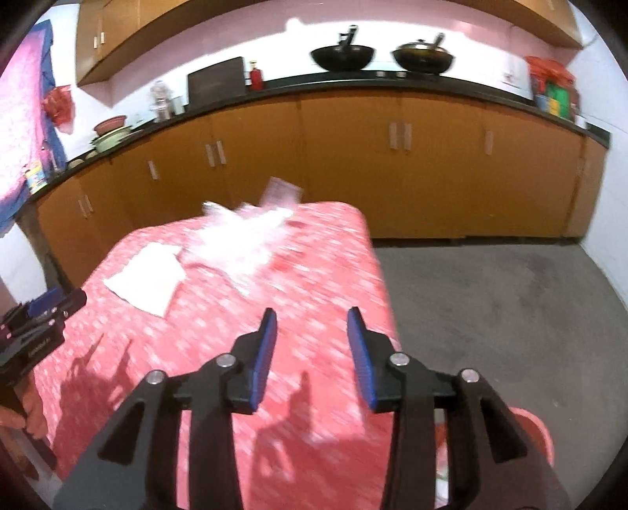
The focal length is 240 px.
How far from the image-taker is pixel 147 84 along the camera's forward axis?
1134 mm

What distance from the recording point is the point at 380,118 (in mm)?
779

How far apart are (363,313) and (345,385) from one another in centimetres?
7.9

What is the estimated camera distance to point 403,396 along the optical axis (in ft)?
0.198

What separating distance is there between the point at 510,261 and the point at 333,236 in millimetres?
1145

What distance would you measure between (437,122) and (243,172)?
83.4 centimetres

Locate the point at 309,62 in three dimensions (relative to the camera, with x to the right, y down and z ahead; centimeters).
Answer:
(-2.1, -112.6, 107.4)

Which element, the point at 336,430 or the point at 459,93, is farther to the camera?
the point at 459,93

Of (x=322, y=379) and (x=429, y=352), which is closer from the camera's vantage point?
(x=322, y=379)

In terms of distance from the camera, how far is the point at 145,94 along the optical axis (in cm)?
118.2

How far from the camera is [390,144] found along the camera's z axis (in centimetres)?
83.6

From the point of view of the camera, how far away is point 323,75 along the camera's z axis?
3.629ft

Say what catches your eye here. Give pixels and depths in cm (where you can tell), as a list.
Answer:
- paper (147, 279): 30.0 cm
- plastic wrapper (240, 239): 29.2 cm
- red tub (538, 436)

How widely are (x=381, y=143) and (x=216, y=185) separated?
29.23 inches

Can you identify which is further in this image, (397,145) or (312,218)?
(397,145)

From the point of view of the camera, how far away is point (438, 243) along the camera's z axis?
1125 mm

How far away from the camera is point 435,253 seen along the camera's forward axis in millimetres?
1068

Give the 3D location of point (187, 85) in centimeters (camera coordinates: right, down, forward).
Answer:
(-82.6, -112.5, 112.9)
